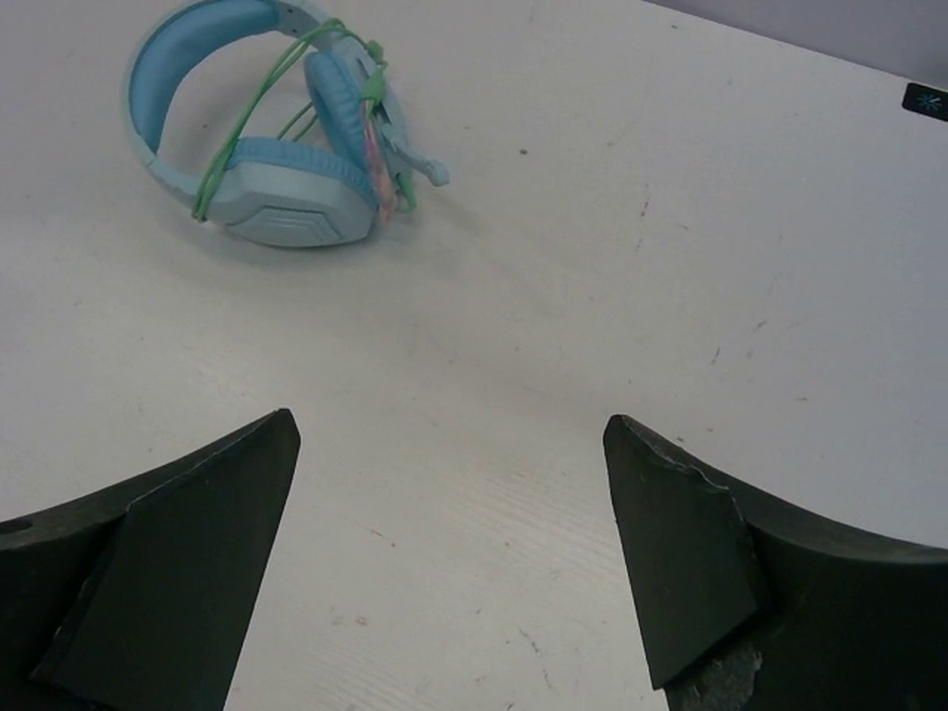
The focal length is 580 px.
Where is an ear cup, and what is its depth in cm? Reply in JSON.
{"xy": [334, 89], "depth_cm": 40.4}
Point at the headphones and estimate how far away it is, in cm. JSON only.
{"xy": [277, 191], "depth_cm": 37.9}
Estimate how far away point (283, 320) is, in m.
0.43
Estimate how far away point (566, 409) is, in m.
0.40
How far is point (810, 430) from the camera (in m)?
0.39
